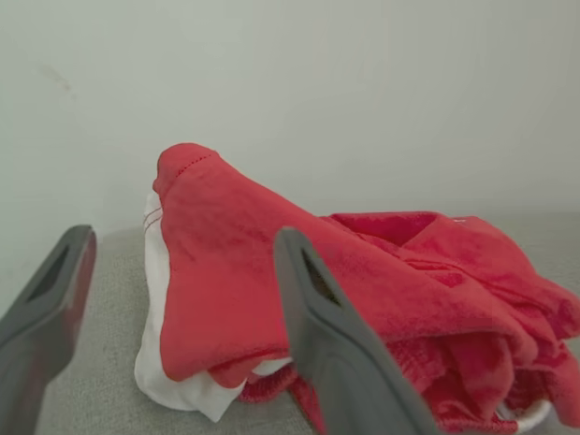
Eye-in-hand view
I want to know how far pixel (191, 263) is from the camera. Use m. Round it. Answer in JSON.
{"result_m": 0.20}
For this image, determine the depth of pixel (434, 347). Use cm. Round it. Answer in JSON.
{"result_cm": 19}
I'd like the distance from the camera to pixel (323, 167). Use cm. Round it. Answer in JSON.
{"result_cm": 58}
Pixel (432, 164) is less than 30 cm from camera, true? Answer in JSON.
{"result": false}
